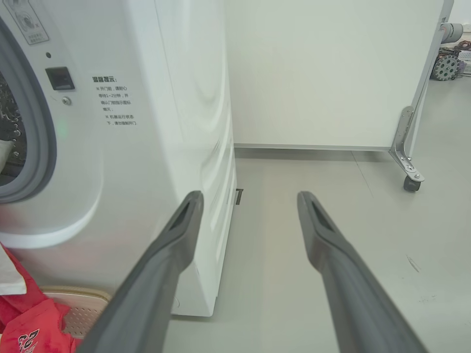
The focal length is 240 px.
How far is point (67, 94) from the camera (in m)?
0.24
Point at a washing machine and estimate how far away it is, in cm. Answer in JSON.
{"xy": [87, 79], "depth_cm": 20.8}
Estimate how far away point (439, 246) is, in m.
0.60
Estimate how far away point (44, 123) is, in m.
0.26
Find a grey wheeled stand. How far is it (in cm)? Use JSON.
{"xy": [414, 179], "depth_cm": 74.2}
